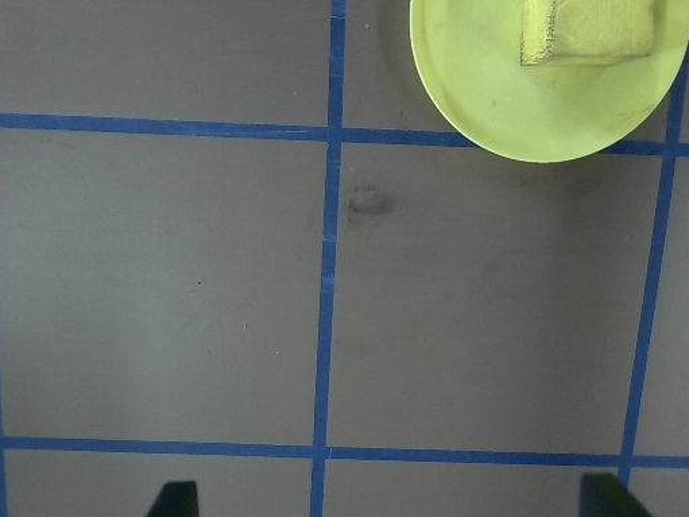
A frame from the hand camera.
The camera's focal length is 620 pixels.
How far back from the lens is pixel [564, 313]? Report lengths in cm.
46.4 cm
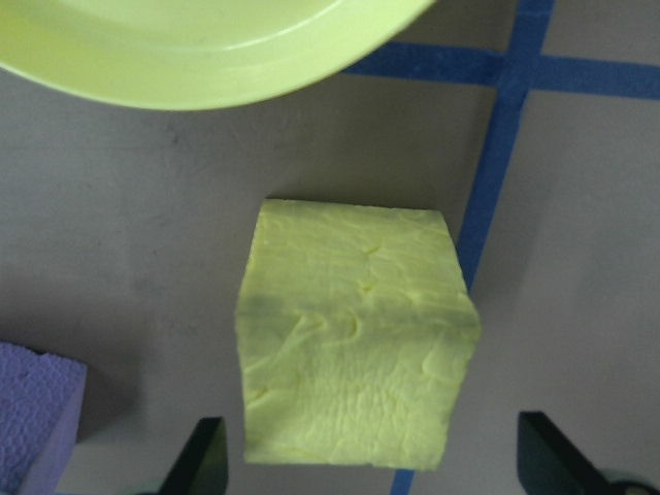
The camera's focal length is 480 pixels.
How far back from the lens is pixel [388, 220]? Report lengths in cm.
15.8 cm
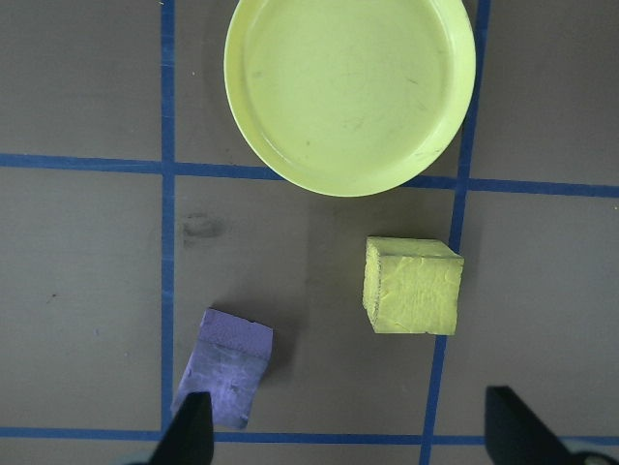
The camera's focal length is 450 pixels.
How far back from the lens is the yellow plate seen at [350, 91]? Report lengths in cm.
34.7 cm
